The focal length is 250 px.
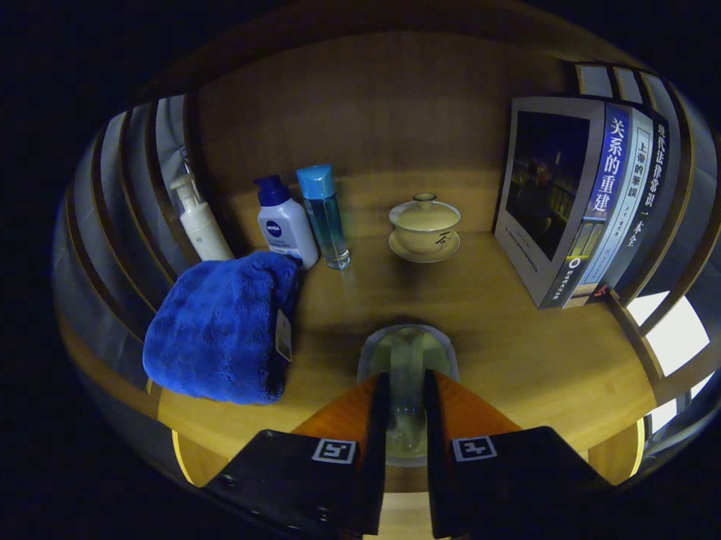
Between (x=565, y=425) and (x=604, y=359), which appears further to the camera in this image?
(x=604, y=359)

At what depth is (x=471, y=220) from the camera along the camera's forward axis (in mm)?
330

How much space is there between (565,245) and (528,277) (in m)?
0.080

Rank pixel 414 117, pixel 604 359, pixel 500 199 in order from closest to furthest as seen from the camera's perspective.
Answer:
pixel 604 359, pixel 414 117, pixel 500 199

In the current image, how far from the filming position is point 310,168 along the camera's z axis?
0.232 m

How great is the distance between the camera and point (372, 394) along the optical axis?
110 mm

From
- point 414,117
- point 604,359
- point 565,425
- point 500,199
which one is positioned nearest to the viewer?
point 565,425

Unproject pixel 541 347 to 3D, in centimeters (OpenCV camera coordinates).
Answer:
(16.2, 8.2, 17.0)

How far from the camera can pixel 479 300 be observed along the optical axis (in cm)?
23.4

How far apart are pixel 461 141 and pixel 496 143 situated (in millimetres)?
48

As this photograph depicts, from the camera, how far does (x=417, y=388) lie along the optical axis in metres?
0.118

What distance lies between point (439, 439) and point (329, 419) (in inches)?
1.87

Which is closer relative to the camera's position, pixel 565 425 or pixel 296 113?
pixel 565 425

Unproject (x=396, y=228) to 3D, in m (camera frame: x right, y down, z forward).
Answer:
(0.040, -0.055, 0.274)

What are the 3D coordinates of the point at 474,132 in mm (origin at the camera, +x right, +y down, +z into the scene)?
(131, -203, 238)

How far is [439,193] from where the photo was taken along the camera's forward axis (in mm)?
308

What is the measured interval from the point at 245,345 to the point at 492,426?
0.549 feet

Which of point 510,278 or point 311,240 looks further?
point 311,240

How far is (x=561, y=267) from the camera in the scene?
16.5cm

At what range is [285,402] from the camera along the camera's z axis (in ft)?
0.576

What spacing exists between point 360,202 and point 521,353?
287mm

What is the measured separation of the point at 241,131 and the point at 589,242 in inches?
16.83

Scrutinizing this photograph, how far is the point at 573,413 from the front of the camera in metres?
0.106
